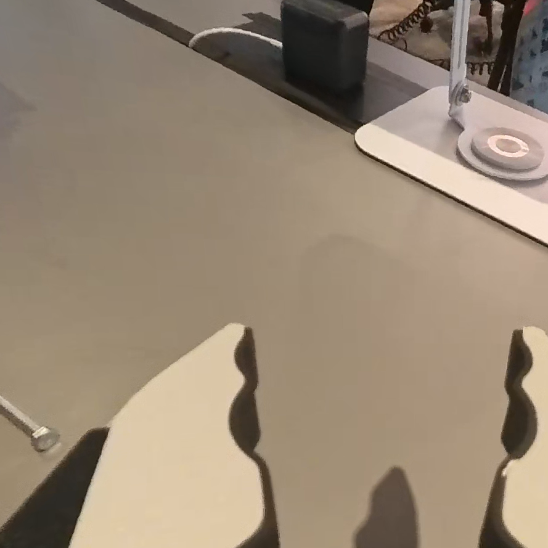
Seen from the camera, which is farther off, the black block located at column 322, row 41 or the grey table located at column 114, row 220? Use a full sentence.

Ranking the black block located at column 322, row 41 and the grey table located at column 114, row 220 by depth, the farther comes out as the black block.

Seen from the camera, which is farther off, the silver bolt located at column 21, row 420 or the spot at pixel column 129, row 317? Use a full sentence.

Ranking the silver bolt located at column 21, row 420 and the spot at pixel column 129, row 317 by depth, the farther comes out as the spot at pixel column 129, row 317.

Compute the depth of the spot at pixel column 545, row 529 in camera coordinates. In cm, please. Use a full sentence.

Along the camera's viewing axis, the spot at pixel column 545, row 529 is 5.9 cm out.

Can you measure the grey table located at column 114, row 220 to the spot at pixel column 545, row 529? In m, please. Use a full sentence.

A string stretched from the grey table located at column 114, row 220 to the spot at pixel column 545, row 529 would measure 0.348 m.

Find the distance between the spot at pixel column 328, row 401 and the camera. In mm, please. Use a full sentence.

Seen from the camera, the spot at pixel column 328, row 401 lies at a depth of 253 mm.

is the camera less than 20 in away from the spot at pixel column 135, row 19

No

